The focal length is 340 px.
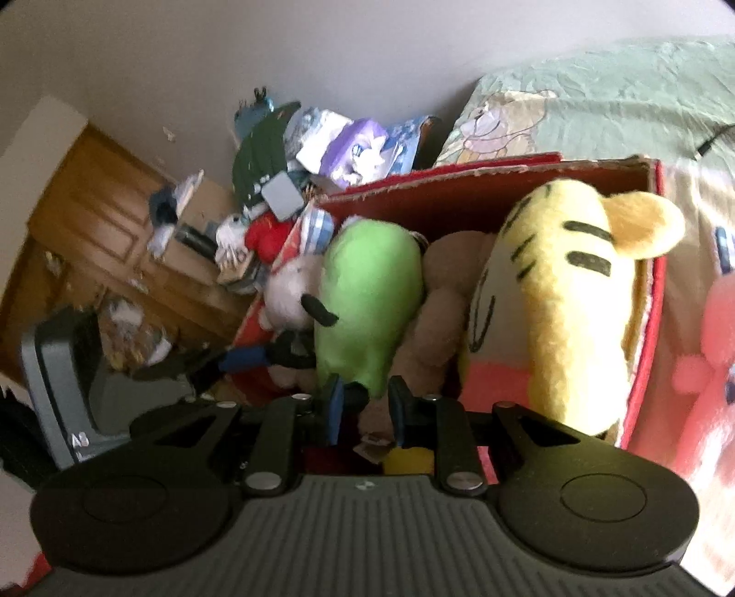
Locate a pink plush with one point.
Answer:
[707, 349]

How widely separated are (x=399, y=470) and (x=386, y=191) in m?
0.18

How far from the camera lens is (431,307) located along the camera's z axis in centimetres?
19.8

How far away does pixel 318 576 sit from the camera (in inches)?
1.35

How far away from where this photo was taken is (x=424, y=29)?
0.47 meters

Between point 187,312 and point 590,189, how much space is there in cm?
274.8

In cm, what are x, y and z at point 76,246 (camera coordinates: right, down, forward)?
(-210.1, -37.1, 178.9)

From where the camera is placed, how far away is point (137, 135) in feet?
5.17

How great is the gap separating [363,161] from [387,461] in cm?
51.5

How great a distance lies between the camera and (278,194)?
0.61 m

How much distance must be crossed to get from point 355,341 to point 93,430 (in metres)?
0.16

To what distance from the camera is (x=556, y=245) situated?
9.6cm

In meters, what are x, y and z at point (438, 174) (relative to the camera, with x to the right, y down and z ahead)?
(0.044, -0.077, 0.201)

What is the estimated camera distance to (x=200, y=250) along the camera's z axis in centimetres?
94.5

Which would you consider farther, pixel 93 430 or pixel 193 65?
pixel 193 65

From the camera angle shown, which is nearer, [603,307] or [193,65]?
[603,307]

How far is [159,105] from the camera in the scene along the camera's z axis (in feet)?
3.71

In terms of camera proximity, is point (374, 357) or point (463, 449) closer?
point (463, 449)
